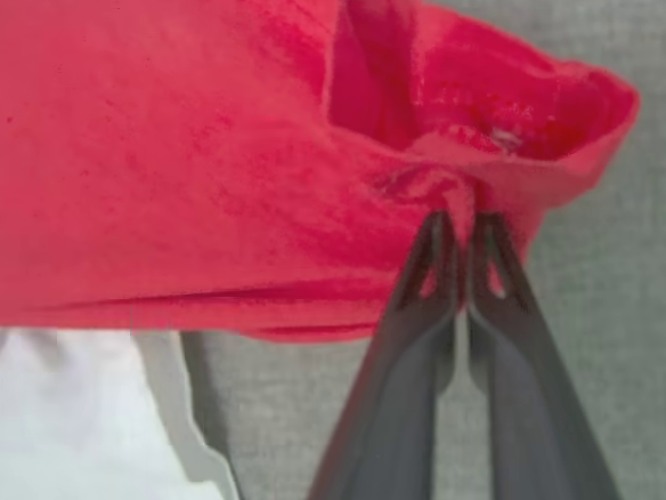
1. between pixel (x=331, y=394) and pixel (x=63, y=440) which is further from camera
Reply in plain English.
In terms of distance to the camera, between pixel (x=331, y=394) and pixel (x=63, y=440) the larger belongs to pixel (x=63, y=440).
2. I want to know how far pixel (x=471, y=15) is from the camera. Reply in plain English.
The camera is separated from pixel (x=471, y=15) by 4.5in.
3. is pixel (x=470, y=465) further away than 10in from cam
No.
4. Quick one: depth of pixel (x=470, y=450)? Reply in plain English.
Looking through the camera, pixel (x=470, y=450) is about 5.1in away.
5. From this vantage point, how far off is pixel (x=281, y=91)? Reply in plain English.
In this image, the depth of pixel (x=281, y=91) is roughly 5.0in.
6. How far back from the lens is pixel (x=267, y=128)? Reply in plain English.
The z-distance from the camera to pixel (x=267, y=128) is 5.1in.
